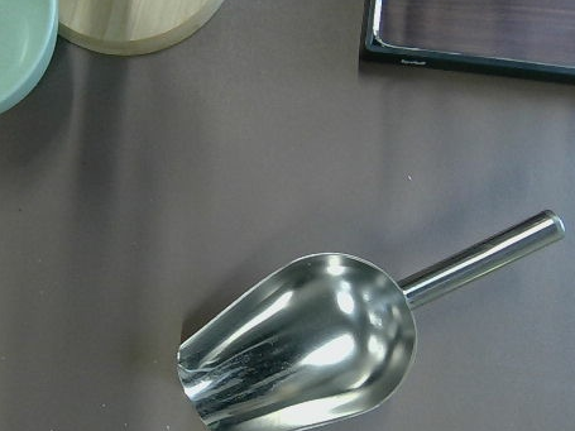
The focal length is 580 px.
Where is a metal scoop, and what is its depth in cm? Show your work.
Location: (312, 348)
Edges: (360, 259), (394, 389)
Span in the image = √((394 − 360)² + (389 − 259)²) = 134 px
Physical span ≈ 7.8 cm
Distance from the camera = focal length × physical span ÷ span in the image = 580 × 7.8 ÷ 134 = 33.8 cm
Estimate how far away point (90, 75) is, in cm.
38.0
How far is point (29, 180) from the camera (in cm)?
37.9
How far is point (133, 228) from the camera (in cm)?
37.9
